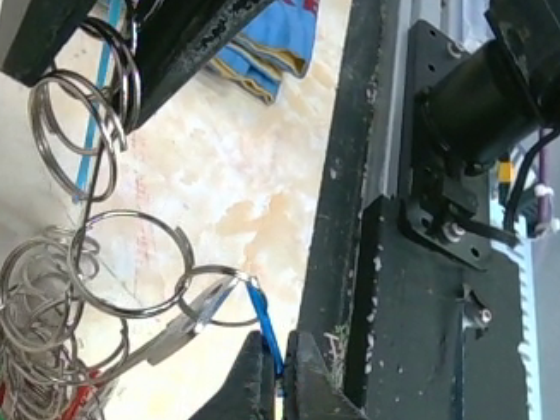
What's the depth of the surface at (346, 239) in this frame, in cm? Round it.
39 centimetres from the camera.
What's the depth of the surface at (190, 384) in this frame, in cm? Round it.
27 centimetres from the camera.
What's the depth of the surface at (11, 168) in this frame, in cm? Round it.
27 centimetres from the camera.
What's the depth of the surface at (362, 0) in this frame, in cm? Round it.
52 centimetres from the camera.
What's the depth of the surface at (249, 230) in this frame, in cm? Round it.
33 centimetres from the camera.
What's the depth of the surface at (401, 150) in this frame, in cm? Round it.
42 centimetres from the camera.
